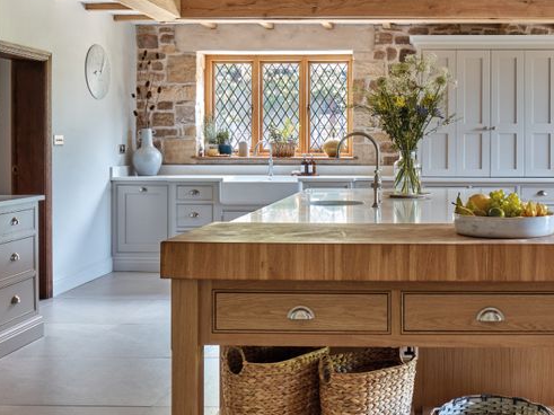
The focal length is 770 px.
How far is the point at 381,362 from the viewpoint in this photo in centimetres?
282

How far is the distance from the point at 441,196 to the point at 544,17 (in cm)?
225

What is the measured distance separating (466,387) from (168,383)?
1.75 meters

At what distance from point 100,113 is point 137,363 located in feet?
11.6

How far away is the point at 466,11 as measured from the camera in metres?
5.88

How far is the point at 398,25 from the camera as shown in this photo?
7.67m

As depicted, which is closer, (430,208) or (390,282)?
(390,282)

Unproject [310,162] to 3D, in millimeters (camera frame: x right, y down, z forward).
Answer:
(356, -451, 7807)

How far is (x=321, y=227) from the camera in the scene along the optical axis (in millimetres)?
2781

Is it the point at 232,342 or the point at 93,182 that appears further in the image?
the point at 93,182

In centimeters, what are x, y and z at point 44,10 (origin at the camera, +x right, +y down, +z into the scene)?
(-179, -155, 638)

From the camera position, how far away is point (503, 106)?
23.3ft

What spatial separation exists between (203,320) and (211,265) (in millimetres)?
194

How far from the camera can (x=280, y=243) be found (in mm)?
2401

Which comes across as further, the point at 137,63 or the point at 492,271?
the point at 137,63

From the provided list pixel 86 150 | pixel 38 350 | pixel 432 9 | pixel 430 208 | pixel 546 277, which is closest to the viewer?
pixel 546 277

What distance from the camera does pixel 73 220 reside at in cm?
701

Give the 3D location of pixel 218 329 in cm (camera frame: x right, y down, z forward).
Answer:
(-17, 38, 250)

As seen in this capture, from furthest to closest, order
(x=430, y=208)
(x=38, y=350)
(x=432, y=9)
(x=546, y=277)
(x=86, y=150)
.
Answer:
1. (x=86, y=150)
2. (x=432, y=9)
3. (x=38, y=350)
4. (x=430, y=208)
5. (x=546, y=277)

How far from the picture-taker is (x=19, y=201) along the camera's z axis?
5000 millimetres

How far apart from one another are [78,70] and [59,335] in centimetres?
264

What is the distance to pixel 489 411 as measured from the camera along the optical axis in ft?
8.95

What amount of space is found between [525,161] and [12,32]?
4.49 metres
